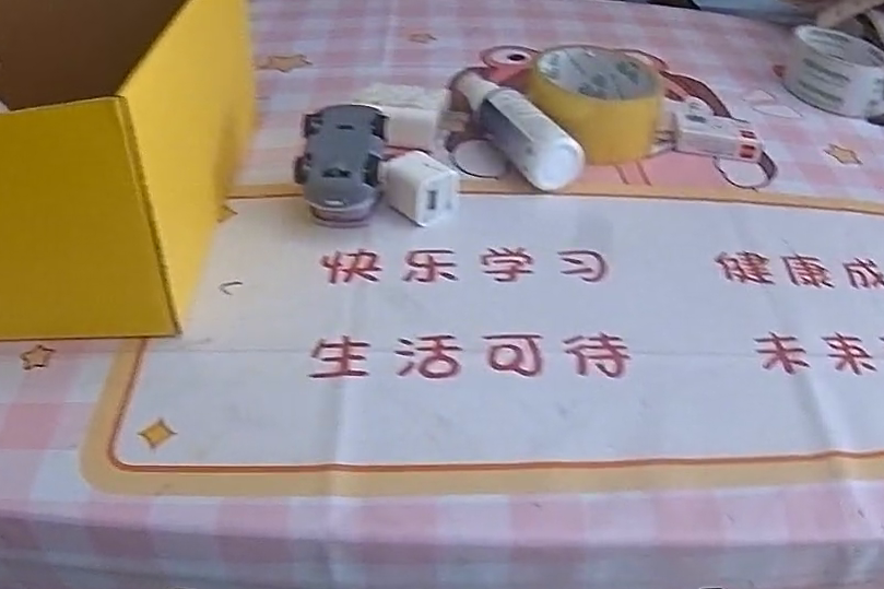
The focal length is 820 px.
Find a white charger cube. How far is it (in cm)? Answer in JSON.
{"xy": [421, 189], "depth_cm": 39.3}
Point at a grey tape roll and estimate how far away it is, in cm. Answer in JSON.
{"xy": [840, 68], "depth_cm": 51.6}
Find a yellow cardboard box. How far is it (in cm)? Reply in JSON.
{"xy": [3, 224], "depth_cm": 30.3}
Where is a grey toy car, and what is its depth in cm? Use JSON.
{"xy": [341, 174], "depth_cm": 38.4}
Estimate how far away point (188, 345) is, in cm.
34.6
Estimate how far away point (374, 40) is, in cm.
59.1
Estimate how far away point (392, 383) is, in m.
0.333
